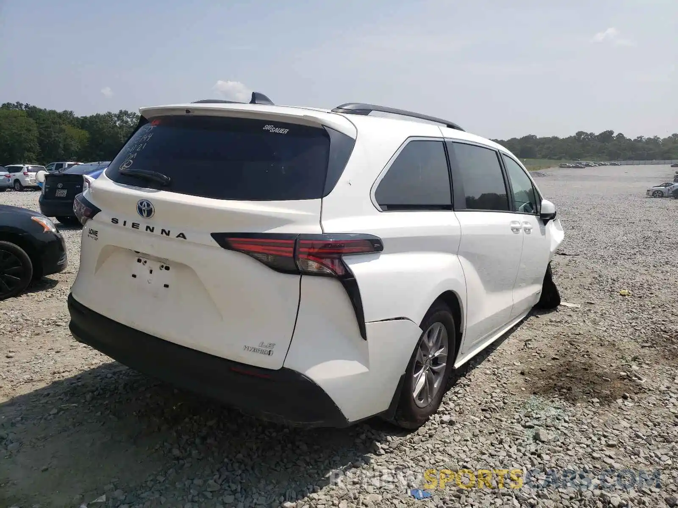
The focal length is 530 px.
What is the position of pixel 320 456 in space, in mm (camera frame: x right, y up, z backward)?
(-102, -1148, -2982)

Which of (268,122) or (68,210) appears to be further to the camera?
(68,210)

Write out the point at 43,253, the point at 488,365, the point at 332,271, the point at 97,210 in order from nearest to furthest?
the point at 332,271 → the point at 97,210 → the point at 488,365 → the point at 43,253

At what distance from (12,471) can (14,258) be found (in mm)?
3732

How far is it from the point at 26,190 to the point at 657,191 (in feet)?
123

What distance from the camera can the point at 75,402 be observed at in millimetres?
3422

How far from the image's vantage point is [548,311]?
6.14 metres

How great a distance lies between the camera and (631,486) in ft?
9.50

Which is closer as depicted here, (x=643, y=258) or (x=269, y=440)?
(x=269, y=440)

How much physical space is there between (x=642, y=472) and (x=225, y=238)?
2.69 m

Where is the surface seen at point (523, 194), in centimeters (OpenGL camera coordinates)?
(173, 56, -493)

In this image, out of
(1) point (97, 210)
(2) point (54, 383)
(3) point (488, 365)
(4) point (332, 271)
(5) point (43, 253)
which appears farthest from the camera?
(5) point (43, 253)

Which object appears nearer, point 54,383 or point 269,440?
point 269,440

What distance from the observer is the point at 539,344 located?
5016 mm

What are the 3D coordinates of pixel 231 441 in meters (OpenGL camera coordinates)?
(-0.63, -1.09, -3.06)

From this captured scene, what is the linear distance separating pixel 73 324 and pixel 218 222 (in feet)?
4.52

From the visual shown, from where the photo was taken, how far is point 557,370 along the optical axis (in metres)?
4.41

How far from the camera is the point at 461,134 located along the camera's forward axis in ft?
13.2

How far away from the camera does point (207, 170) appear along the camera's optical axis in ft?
8.70

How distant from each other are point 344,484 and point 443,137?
7.59 ft

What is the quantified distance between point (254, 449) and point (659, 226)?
16.6m

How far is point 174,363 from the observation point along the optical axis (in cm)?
262

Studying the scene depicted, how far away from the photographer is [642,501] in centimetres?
278
